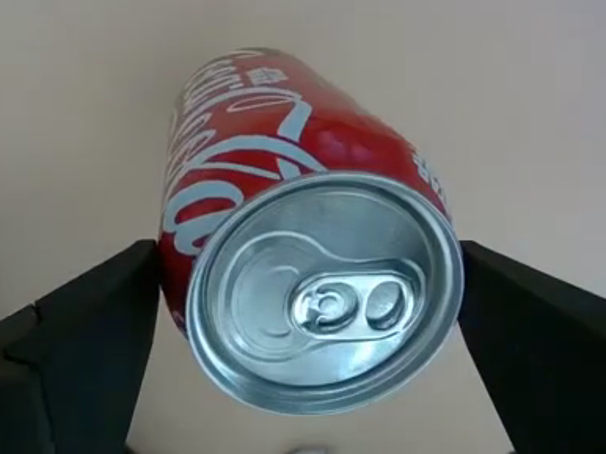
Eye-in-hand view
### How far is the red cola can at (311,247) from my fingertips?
2.0 cm

